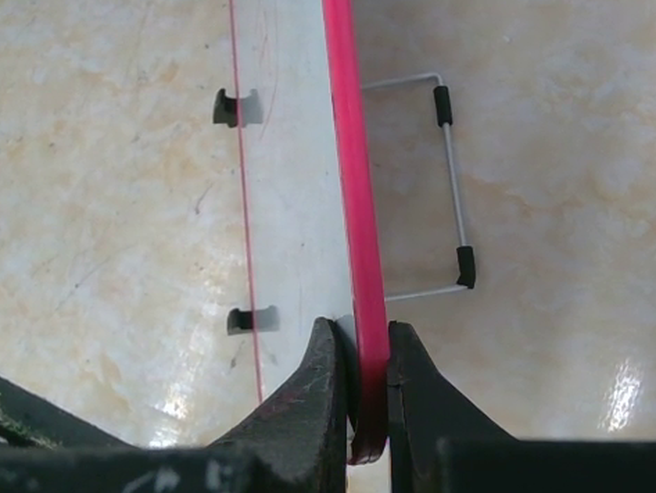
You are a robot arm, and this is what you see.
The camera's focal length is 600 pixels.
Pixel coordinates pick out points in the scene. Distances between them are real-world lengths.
distance between the point at [616, 307] and the point at [547, 290]:
4 cm
farther from camera (the point at [616, 307] vs the point at [52, 264]):
the point at [52, 264]
distance the point at [443, 138] to the point at [215, 289]:
20 cm
the point at [154, 31]/the point at [443, 138] closer to camera:
the point at [443, 138]
the point at [640, 367] depth:
33 cm
distance camera to the point at [547, 290]:
36 cm
camera-to-point at [215, 289] distance:
45 cm
distance the point at [52, 264] to the point at [640, 367]:
45 cm
